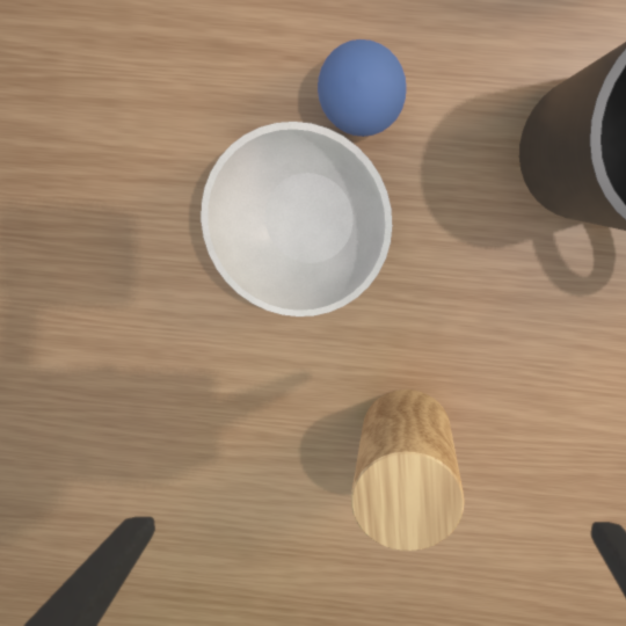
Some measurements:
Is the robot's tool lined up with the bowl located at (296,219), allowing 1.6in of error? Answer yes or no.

No

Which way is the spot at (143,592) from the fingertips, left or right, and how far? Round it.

Left: 15cm

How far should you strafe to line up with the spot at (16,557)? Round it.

Left: 23cm

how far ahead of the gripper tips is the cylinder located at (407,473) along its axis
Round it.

11cm

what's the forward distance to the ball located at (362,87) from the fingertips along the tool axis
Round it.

14cm

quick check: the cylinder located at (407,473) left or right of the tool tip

Right

